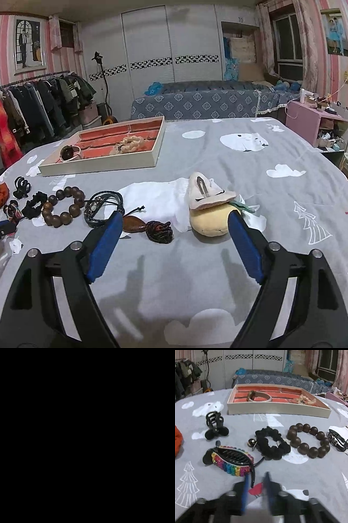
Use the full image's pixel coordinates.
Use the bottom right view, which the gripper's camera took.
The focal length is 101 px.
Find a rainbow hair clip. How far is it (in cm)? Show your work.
Pixel: (230, 459)
Opposite edges: (227, 473), (239, 449)
Size in pixels = sqrt((239 - 227)**2 + (473 - 449)**2) = 27 px
Real size ~ 3.8 cm
Distance from the camera = focal length * real size / size in pixels = 101 * 3.8 / 27 = 14.2 cm
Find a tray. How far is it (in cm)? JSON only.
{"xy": [277, 409], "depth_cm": 24.7}
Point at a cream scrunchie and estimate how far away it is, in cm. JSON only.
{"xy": [305, 399], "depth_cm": 30.1}
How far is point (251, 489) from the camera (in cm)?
12.1
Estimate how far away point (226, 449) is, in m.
0.136
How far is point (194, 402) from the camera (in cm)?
32.0
